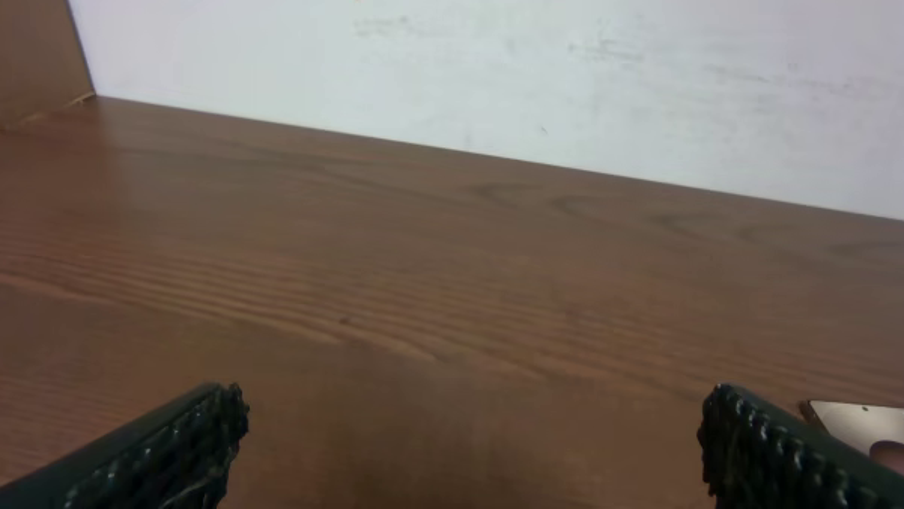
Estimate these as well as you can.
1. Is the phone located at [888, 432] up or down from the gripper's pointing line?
down
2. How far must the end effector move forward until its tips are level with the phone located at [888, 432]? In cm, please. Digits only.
14.8
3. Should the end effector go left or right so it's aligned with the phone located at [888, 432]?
right
